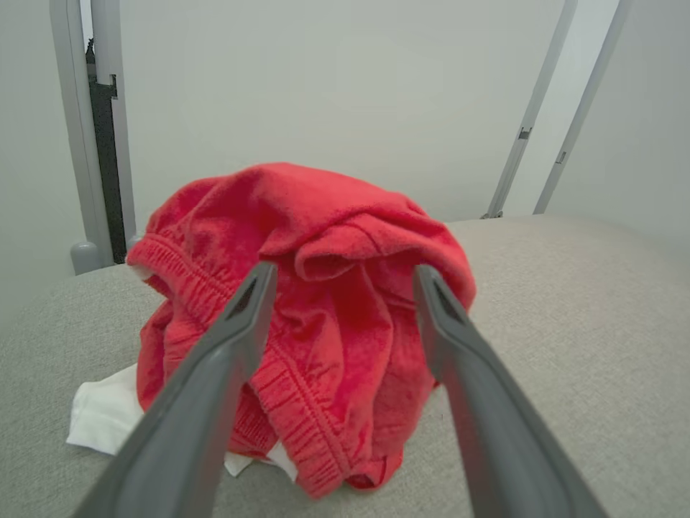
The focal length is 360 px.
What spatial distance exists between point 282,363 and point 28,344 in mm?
255

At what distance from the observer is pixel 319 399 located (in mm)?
124

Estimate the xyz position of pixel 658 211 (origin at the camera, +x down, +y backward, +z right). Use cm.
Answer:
(-10.3, -74.4, 68.8)

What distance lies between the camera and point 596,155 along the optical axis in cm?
85.8

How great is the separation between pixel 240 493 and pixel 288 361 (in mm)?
98

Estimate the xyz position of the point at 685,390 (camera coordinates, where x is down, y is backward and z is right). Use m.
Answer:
(0.114, -0.290, 0.296)

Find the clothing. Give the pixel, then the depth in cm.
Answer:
(336,215), 12.4 cm

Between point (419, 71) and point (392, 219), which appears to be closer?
point (392, 219)

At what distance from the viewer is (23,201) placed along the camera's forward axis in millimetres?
500

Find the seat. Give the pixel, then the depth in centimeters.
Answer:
(609, 324), 35.8 centimeters

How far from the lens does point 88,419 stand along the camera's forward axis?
7.20 inches

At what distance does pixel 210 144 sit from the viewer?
0.610 metres

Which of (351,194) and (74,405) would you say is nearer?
(351,194)

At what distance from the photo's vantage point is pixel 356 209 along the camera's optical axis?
12.7cm

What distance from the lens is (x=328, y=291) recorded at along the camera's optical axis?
0.445 feet

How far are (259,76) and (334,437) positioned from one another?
62.2cm

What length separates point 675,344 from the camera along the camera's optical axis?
351 millimetres

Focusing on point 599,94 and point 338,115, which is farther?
point 599,94

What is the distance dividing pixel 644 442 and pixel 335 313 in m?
0.258
